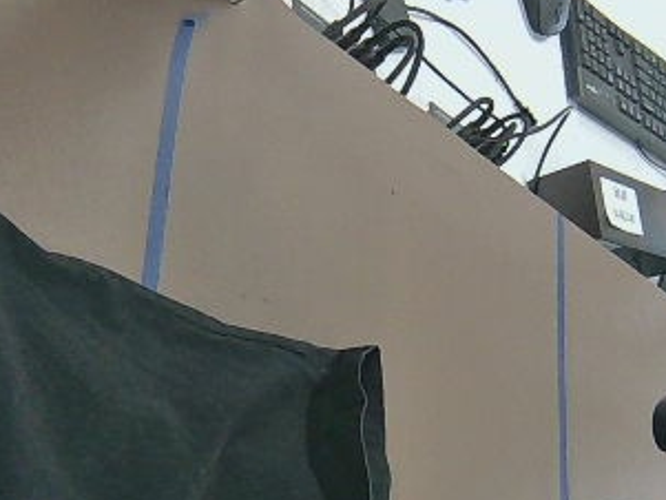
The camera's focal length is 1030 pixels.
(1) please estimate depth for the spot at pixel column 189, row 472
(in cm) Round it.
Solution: The camera is 48 cm from the spot at pixel column 189, row 472.
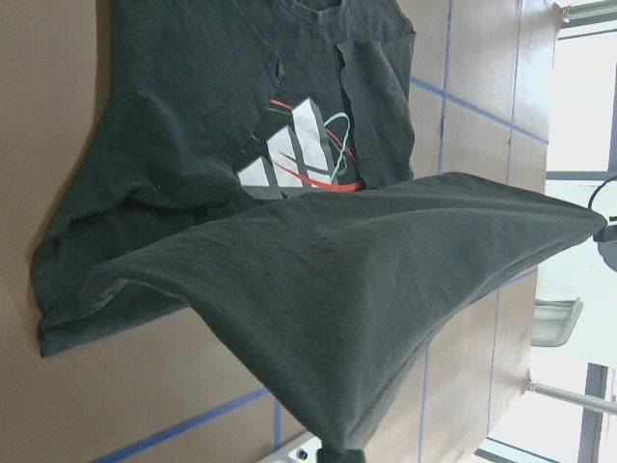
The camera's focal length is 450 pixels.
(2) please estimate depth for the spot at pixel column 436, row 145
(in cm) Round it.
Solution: The camera is 78 cm from the spot at pixel column 436, row 145.
